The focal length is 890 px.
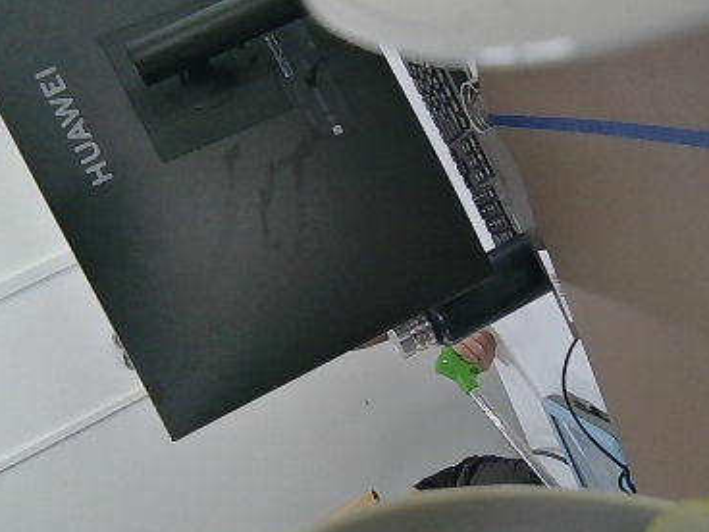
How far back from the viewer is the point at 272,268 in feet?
2.539

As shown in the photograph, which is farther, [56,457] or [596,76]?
[56,457]

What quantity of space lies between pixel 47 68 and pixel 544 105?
0.422 metres

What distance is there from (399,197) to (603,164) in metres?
0.254

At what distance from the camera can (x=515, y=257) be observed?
91.7 cm

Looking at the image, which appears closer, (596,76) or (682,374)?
(596,76)

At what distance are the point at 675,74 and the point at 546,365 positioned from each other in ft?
2.752

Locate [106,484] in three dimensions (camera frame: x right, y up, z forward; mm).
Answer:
(-719, -640, 2655)

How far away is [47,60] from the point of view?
31.03 inches

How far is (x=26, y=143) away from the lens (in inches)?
30.48

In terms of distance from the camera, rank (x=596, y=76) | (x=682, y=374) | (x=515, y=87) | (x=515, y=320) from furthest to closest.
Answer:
1. (x=515, y=320)
2. (x=515, y=87)
3. (x=682, y=374)
4. (x=596, y=76)

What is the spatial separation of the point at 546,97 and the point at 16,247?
2152 millimetres

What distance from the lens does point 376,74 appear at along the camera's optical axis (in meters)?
0.820

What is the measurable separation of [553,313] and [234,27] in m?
0.585

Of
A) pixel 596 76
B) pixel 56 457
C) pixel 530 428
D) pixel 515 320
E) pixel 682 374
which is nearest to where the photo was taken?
pixel 596 76

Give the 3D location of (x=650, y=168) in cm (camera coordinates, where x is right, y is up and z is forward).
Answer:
(17.7, 5.9, 52.6)

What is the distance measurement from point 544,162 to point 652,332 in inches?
5.92

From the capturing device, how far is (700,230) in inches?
19.83

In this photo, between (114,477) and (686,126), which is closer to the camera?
(686,126)

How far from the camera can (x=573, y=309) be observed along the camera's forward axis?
2.470 feet

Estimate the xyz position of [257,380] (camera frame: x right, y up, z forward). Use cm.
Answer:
(-8.1, -9.7, 75.8)

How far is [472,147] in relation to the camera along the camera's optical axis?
105.1 cm

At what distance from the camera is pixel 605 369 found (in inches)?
29.39
